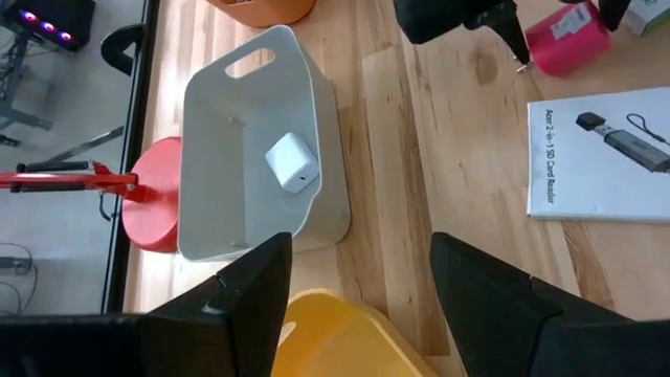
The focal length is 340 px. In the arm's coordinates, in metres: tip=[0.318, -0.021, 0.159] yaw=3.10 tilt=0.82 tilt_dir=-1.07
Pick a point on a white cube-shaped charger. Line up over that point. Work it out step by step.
White cube-shaped charger: at (289, 156)
Going straight down, the gripper lands at: (466, 281)
Gap right in the picture: about -0.142 m
Gap up in the picture: about 0.121 m
Picture right, in the arm's axes = (cos(yaw), sin(yaw)) = (cos(3.10), sin(3.10)) = (-0.999, 0.042)
Picture up, in the arm's axes = (-sin(yaw), cos(yaw)) = (-0.042, -0.999)
Move = gap right * picture right + gap up * picture up = -0.142 * (-0.999, 0.042) + 0.121 * (-0.042, -0.999) = (0.137, -0.127) m
Goal = tip + move = (0.318, -0.021) + (0.137, -0.127) = (0.455, -0.148) m
Length of the move = sqrt(0.137^2 + (-0.127)^2) = 0.187 m
Lined up before the move (within 0.02 m)? 0.187 >= 0.02, so no
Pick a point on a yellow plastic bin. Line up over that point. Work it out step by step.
Yellow plastic bin: at (342, 341)
Going straight down, the gripper lands at: (466, 281)
Gap right in the picture: about -0.103 m
Gap up in the picture: about -0.044 m
Picture right, in the arm's axes = (cos(yaw), sin(yaw)) = (cos(3.10), sin(3.10)) = (-0.999, 0.042)
Picture up, in the arm's axes = (-sin(yaw), cos(yaw)) = (-0.042, -0.999)
Move = gap right * picture right + gap up * picture up = -0.103 * (-0.999, 0.042) + (-0.044) * (-0.042, -0.999) = (0.105, 0.040) m
Goal = tip + move = (0.318, -0.021) + (0.105, 0.040) = (0.423, 0.019) m
Length of the move = sqrt(0.105^2 + 0.040^2) = 0.112 m
Lined up before the move (within 0.02 m)? 0.112 >= 0.02, so no
